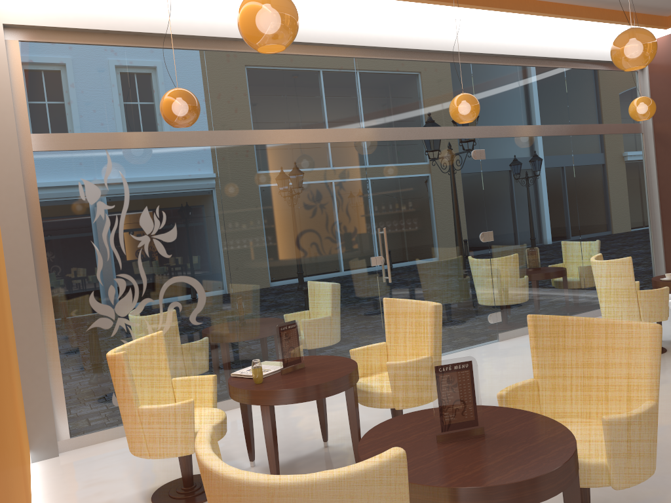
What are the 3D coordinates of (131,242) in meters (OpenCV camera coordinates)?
(-1.80, -0.08, 5.11)

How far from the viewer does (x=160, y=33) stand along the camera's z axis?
204 inches

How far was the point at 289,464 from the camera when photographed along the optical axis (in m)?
4.05

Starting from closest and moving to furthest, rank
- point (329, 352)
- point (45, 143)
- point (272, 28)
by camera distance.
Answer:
point (272, 28), point (45, 143), point (329, 352)

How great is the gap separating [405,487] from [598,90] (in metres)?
7.98

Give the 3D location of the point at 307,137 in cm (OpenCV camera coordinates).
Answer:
(-28, -117, 594)

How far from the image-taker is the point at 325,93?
238 inches

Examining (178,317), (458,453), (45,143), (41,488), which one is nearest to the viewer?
(458,453)

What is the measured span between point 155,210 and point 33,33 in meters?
1.72

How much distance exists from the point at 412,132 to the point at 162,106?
10.3 ft

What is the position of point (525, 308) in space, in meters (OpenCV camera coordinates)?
(2.41, 0.72, 7.36)

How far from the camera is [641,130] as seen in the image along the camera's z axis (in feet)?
27.9

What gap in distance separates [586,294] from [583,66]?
3112mm

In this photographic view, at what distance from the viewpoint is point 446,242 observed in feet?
22.2

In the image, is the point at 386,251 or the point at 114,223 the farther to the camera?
the point at 386,251

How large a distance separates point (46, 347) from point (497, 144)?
5425 millimetres

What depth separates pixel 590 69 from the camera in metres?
8.01

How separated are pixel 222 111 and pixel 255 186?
78 cm

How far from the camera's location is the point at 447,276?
677 cm

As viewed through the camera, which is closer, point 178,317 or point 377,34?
point 178,317

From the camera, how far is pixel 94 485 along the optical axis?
406cm

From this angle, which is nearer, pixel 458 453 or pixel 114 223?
pixel 458 453

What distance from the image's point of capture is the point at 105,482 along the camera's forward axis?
410cm
